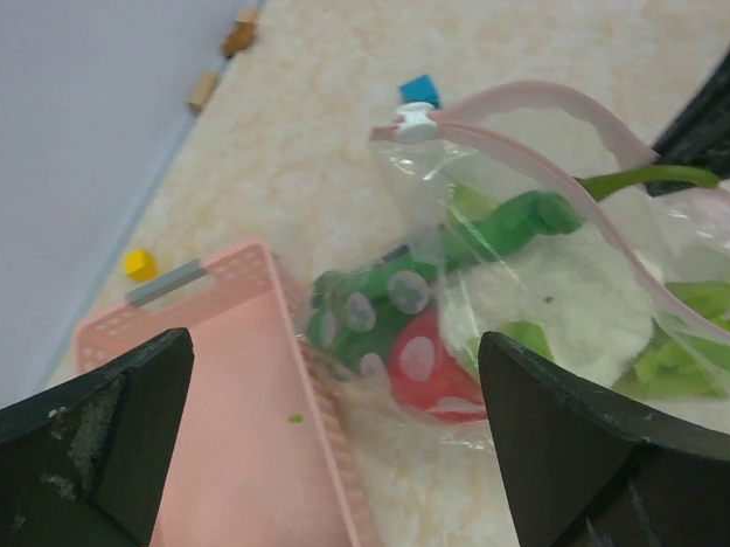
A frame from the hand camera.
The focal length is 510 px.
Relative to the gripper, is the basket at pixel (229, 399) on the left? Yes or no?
yes
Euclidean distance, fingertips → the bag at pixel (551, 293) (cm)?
14.0 cm
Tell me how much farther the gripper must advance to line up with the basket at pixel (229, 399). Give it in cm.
14.1 cm
